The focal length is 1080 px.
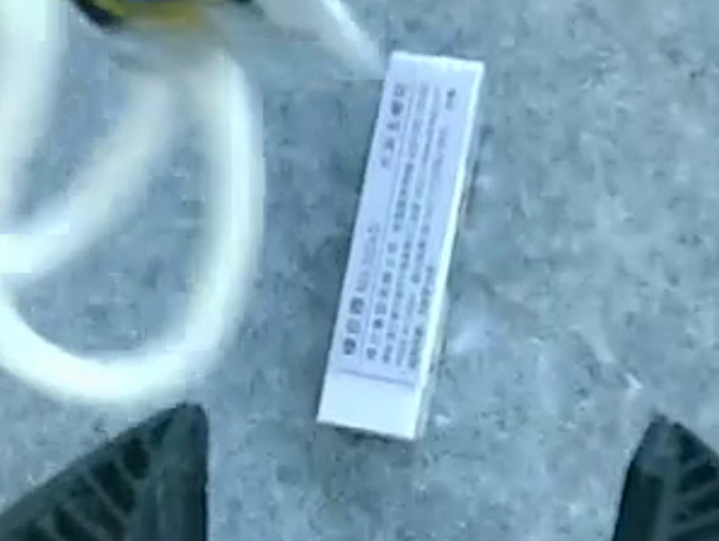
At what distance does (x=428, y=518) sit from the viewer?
17.9 cm

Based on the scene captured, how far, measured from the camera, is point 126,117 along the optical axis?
0.651ft

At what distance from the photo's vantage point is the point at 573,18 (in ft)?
0.62

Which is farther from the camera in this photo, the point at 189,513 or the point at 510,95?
the point at 510,95

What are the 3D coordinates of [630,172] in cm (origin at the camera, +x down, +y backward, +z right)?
(-1.6, -18.4, 4.5)

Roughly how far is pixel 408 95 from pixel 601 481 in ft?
0.23

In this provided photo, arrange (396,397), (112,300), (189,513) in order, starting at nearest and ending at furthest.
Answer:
1. (189,513)
2. (396,397)
3. (112,300)

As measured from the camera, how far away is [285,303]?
18.8 centimetres

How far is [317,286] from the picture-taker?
18.8cm

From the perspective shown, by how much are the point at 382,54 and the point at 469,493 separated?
0.08 m

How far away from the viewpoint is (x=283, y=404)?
0.18 meters

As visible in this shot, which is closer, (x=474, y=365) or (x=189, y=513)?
(x=189, y=513)

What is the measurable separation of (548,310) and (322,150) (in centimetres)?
4.8

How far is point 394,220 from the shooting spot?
0.17m

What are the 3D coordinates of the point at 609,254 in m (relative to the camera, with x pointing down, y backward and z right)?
(-0.003, -0.182, 0.041)

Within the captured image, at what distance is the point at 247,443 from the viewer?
18.5 centimetres

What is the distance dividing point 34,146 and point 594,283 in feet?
0.34
